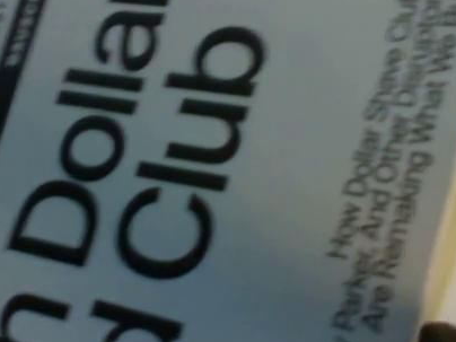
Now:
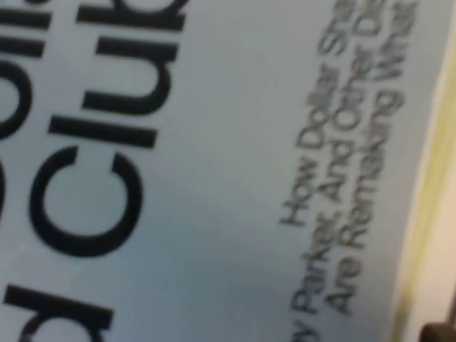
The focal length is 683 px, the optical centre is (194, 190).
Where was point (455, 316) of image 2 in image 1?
out of view
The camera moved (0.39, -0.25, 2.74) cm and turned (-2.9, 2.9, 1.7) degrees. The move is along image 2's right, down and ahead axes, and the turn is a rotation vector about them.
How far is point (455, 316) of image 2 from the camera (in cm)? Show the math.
In image 1: out of view, so can't triangulate
Depth ≈ 15.0 cm
